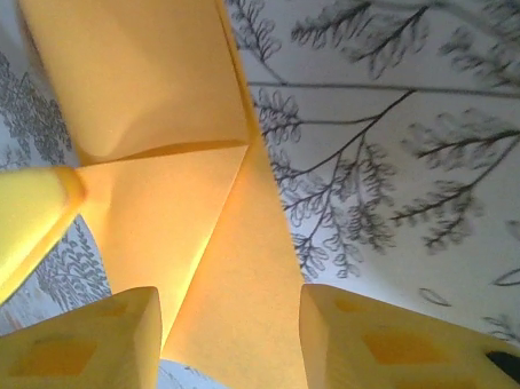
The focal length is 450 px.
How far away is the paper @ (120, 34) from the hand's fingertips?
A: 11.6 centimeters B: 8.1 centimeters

B

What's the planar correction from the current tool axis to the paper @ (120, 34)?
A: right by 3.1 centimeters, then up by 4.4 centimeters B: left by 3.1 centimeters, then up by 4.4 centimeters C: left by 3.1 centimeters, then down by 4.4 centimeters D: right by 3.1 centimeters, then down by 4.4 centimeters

B

